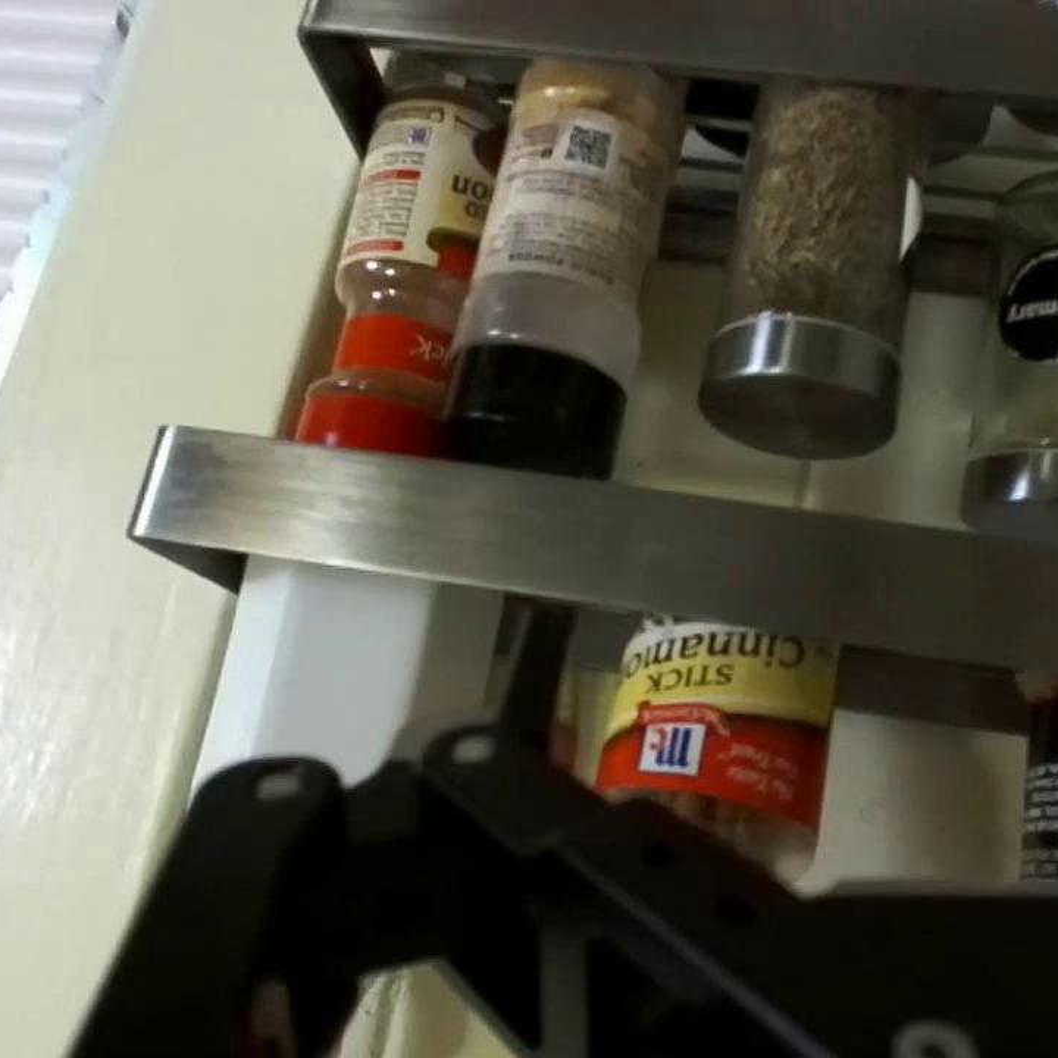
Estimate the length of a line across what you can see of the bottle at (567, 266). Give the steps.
Real size ~ 3.8 cm
Edge pixels: (481, 250), (641, 280)
Apparent size = sqrt((641 - 481)**2 + (280 - 250)**2) = 163 px
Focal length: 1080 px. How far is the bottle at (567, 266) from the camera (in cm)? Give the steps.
Distance = focal length * real size / apparent size = 1080 * 3.8 / 163 = 25.2 cm
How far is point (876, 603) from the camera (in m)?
0.206
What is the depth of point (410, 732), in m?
0.228
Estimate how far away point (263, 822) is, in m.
0.101
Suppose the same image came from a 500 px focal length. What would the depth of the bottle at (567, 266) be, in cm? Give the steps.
Distance = focal length * real size / apparent size = 500 * 3.8 / 163 = 11.7 cm
